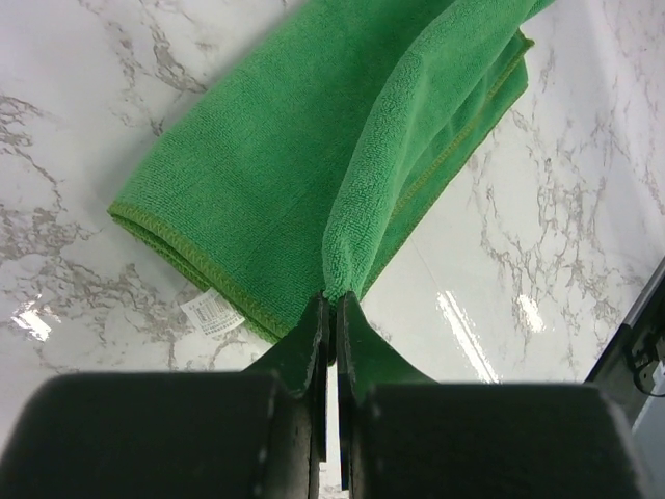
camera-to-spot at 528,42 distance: 11.6 inches
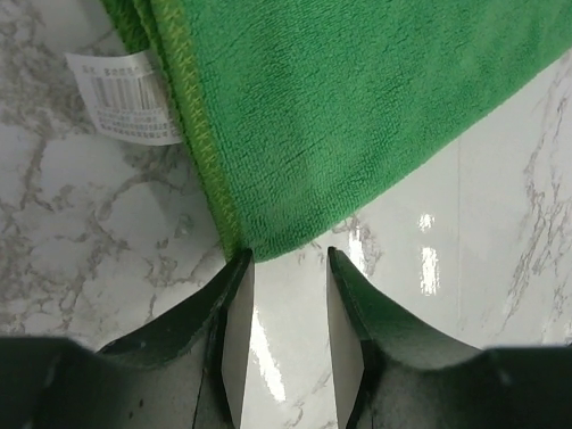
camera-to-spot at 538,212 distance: 10.6 inches
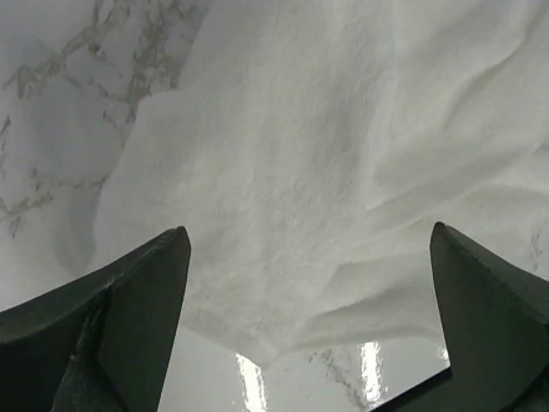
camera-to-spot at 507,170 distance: 12.1 inches
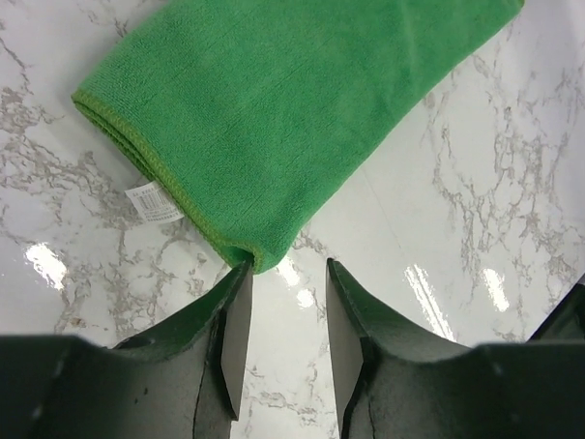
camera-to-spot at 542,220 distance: 15.1 inches
